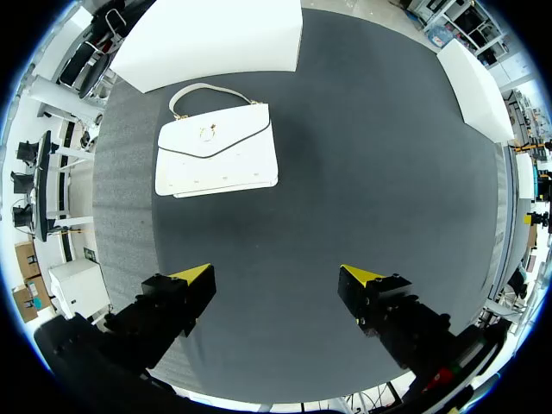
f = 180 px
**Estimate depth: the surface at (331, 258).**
32.1 cm.

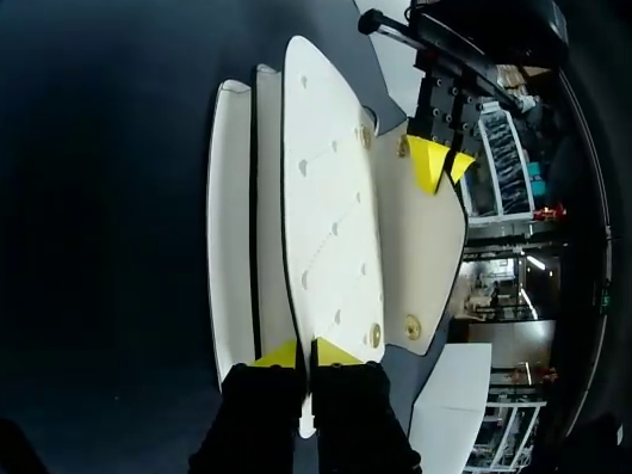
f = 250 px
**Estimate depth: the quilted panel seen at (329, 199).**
12.6 cm.

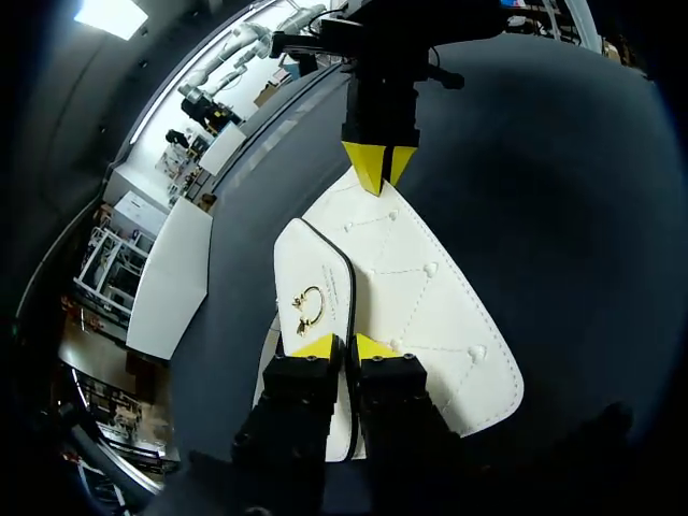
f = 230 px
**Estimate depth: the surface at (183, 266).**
41.4 cm.

